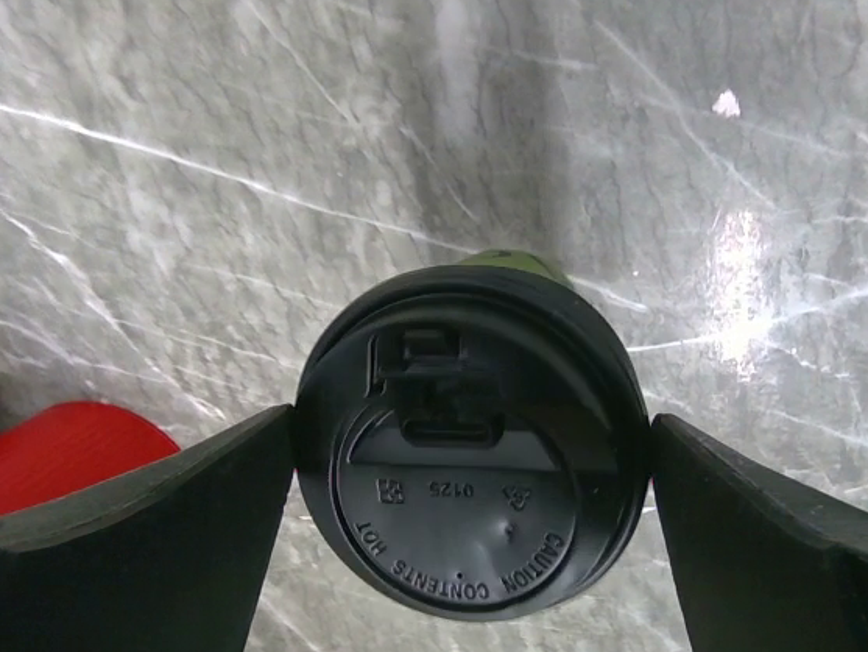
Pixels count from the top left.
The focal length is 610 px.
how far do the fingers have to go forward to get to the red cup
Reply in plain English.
Around 56 mm forward.
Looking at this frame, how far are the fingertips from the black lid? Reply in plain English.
Distance is 16 mm.
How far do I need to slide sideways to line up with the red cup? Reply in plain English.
About 181 mm to the left, I think.
